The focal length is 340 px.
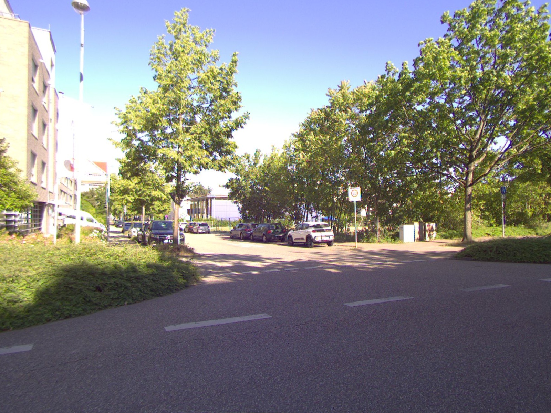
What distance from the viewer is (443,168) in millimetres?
22805

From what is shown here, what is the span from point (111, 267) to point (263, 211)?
2880cm

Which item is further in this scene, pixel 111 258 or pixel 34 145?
pixel 34 145

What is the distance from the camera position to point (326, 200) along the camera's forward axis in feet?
83.7

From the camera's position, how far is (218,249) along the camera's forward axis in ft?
57.4

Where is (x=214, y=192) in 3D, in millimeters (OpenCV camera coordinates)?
(-13959, -2956, 76626)

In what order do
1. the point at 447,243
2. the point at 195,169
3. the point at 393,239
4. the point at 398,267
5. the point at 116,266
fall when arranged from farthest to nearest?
1. the point at 393,239
2. the point at 447,243
3. the point at 195,169
4. the point at 398,267
5. the point at 116,266

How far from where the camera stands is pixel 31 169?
850 inches

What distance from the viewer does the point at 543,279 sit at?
8.38 meters

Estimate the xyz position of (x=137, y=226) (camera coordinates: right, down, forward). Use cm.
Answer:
(-1273, 183, 3082)

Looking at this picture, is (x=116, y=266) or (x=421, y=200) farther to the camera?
(x=421, y=200)

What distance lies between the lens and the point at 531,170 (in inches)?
942

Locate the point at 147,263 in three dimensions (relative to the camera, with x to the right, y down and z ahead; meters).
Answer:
(-2.83, 1.21, 7.37)

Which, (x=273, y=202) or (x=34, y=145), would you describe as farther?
(x=273, y=202)

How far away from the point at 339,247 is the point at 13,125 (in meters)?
19.2

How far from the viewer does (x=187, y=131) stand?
15187 millimetres

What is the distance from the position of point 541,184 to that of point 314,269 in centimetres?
3077

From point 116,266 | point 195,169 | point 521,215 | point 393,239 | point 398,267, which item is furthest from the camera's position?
point 521,215

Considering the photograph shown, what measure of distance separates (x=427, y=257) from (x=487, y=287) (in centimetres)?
614

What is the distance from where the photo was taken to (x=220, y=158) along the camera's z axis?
14776 millimetres

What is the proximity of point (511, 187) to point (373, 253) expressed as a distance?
895 inches

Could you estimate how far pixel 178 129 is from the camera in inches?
551

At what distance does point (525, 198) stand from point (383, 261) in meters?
23.6
